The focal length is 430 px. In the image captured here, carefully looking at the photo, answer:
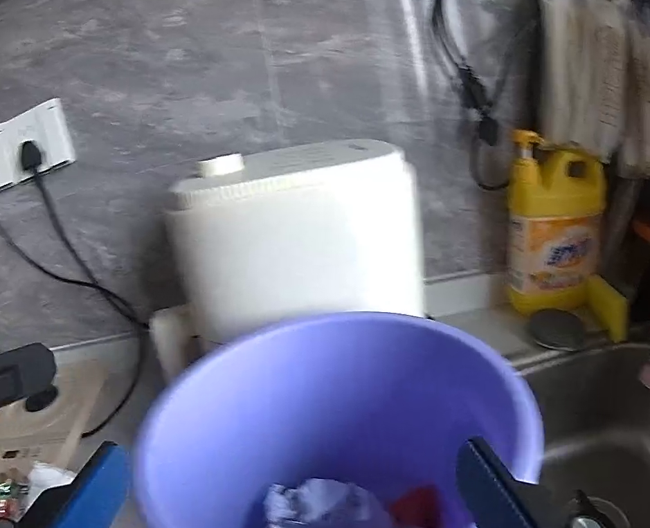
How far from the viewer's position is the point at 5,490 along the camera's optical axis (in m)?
0.261

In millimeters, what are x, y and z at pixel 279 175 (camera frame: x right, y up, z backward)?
(-30, 61, -285)

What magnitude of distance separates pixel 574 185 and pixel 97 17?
618 mm

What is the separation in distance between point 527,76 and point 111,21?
52.0 centimetres

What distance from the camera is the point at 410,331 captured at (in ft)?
0.846

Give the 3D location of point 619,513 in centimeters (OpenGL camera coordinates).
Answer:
(38.5, -29.3, -37.3)

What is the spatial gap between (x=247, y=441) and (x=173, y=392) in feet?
0.240

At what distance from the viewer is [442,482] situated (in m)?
0.260

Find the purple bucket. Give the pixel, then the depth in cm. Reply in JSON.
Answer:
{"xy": [221, 401], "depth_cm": 24.7}

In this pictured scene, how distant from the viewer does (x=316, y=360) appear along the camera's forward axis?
280 mm

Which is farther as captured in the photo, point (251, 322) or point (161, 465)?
point (251, 322)

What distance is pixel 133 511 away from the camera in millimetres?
316

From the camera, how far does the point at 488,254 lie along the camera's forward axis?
57.0 centimetres

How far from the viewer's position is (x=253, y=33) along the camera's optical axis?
44.0 cm

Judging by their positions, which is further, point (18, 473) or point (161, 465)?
point (18, 473)

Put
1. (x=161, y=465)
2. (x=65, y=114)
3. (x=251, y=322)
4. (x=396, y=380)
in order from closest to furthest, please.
(x=161, y=465), (x=396, y=380), (x=251, y=322), (x=65, y=114)

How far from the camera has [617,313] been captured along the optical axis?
44.7 centimetres

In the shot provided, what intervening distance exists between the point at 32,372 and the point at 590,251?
0.602 meters
